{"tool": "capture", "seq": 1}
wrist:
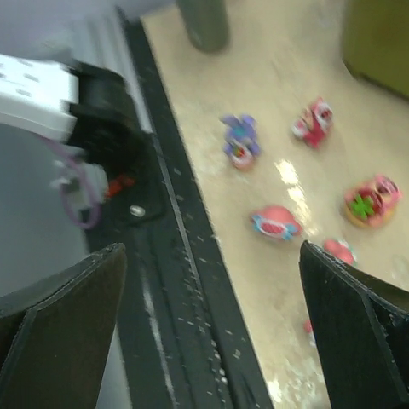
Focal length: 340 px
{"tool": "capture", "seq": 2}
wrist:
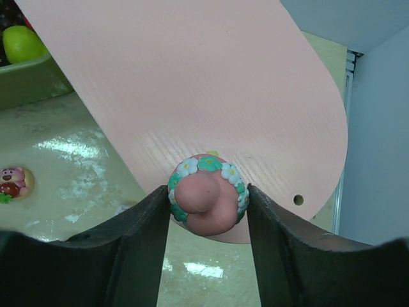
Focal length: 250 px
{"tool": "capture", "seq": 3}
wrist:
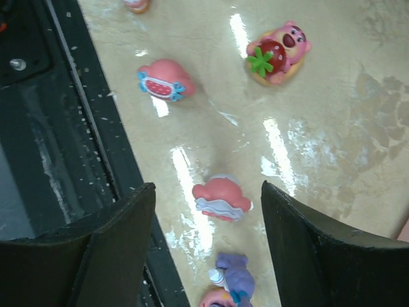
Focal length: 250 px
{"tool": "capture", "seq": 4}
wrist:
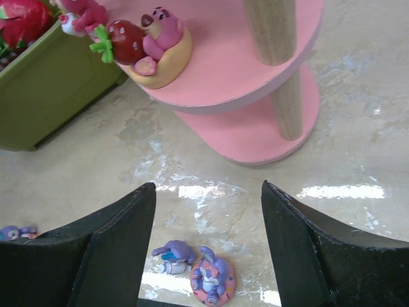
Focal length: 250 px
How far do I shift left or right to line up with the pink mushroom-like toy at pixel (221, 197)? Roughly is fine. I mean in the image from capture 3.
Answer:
right by 12 mm
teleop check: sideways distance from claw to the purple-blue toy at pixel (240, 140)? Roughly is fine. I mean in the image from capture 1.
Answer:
right by 31 mm
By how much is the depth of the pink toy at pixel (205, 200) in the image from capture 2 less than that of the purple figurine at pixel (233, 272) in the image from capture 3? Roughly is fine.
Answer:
129 mm
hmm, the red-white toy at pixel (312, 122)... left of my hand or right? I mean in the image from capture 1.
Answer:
right
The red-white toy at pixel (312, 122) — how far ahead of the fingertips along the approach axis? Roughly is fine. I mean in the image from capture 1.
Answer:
approx. 252 mm
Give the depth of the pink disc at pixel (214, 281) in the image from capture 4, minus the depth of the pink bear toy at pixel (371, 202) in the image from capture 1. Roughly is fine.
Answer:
-49 mm
